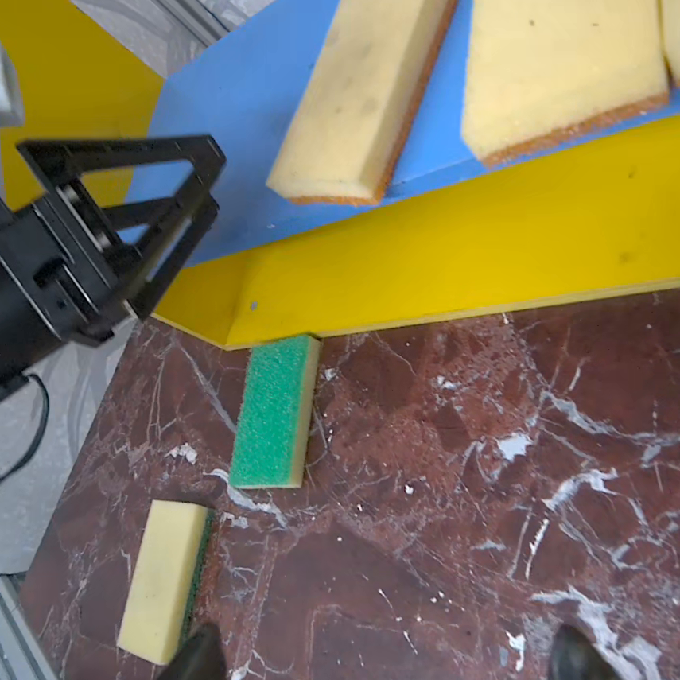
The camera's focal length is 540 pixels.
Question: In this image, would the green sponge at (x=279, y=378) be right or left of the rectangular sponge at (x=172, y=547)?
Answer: Right.

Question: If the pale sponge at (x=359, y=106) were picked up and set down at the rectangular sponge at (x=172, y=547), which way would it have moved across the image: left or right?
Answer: Left.

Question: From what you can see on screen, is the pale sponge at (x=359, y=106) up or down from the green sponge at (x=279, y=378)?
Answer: Up.

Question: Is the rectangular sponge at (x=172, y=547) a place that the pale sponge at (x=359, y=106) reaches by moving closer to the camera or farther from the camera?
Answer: Farther.

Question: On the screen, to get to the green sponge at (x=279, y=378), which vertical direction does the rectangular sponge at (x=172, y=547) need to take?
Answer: Up.

